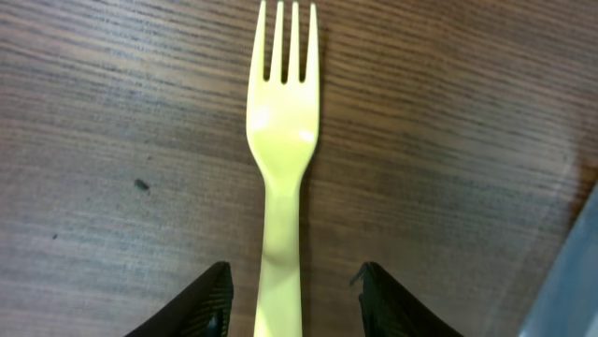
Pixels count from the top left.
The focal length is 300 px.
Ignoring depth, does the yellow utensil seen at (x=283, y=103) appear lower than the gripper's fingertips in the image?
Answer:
No.
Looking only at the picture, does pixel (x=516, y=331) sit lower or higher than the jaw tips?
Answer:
In the picture, pixel (x=516, y=331) appears lower than the jaw tips.
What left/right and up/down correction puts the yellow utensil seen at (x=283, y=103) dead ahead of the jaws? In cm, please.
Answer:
Translate 0.5 centimetres to the left and 4.5 centimetres up.
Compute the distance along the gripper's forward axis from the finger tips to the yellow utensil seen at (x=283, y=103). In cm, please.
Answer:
Roughly 3.8 centimetres ahead of the tips.
